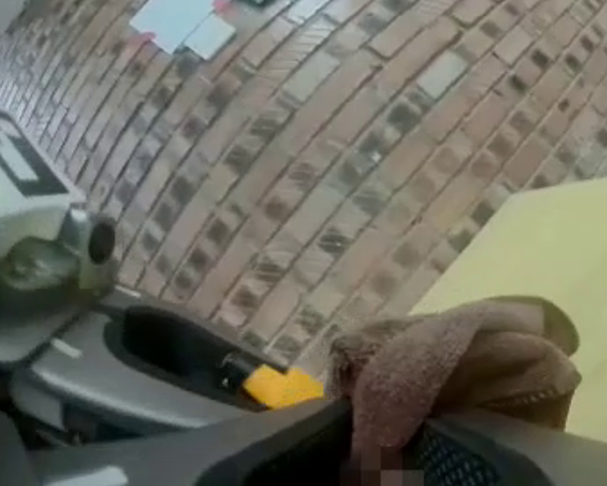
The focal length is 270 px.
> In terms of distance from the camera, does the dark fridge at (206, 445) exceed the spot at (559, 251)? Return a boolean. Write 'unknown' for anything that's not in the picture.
unknown
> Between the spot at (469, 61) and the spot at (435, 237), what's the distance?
Roughly 36.9 centimeters.
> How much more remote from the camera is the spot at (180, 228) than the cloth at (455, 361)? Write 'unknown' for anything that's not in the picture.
48.5 centimeters behind.
